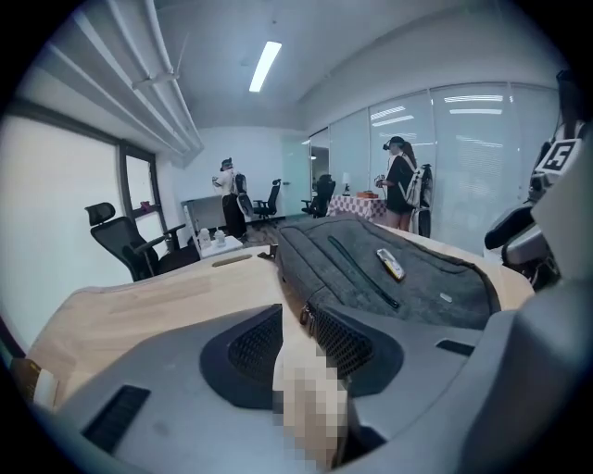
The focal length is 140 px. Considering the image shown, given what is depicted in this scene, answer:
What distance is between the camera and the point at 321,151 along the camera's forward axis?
3.112 meters

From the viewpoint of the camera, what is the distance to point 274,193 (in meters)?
3.111

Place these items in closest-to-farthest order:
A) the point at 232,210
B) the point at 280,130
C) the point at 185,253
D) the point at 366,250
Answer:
1. the point at 366,250
2. the point at 185,253
3. the point at 232,210
4. the point at 280,130

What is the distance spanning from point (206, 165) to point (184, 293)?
3.346m

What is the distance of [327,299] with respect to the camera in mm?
174

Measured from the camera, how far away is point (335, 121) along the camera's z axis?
2410mm

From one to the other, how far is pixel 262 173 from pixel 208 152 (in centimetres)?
131.9

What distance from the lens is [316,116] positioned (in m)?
2.791

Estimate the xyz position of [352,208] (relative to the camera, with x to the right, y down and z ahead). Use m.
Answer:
(0.776, -0.413, 1.943)

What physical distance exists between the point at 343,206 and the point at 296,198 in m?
1.854

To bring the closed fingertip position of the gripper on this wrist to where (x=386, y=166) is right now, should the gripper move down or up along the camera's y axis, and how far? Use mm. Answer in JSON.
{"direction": "up", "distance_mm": 1155}

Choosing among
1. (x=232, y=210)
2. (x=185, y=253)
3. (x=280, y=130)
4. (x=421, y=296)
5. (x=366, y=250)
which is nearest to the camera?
(x=421, y=296)

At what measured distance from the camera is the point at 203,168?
2.518 meters

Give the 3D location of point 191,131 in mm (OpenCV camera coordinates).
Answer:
(-1687, -1653, 1558)

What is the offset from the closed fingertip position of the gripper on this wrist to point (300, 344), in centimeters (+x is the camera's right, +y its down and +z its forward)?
(-0.6, 9.1, 5.0)

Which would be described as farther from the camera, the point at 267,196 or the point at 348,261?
the point at 267,196

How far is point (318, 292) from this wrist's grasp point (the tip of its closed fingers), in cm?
8.0

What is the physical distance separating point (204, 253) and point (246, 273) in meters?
1.063

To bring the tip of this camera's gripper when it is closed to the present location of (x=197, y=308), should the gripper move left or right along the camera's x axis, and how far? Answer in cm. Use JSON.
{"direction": "left", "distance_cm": 19.6}

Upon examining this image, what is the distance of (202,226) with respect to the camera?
2.745 meters

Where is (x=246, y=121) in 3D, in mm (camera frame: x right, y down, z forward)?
(-1231, -2686, 2594)

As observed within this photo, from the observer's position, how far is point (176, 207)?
192.4 centimetres

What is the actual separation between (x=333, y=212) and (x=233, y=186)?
1742 millimetres

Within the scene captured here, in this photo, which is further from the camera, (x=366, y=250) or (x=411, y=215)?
(x=411, y=215)

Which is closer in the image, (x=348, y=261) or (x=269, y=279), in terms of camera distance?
(x=348, y=261)

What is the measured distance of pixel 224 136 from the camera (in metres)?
2.512

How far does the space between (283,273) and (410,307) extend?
21.5 centimetres
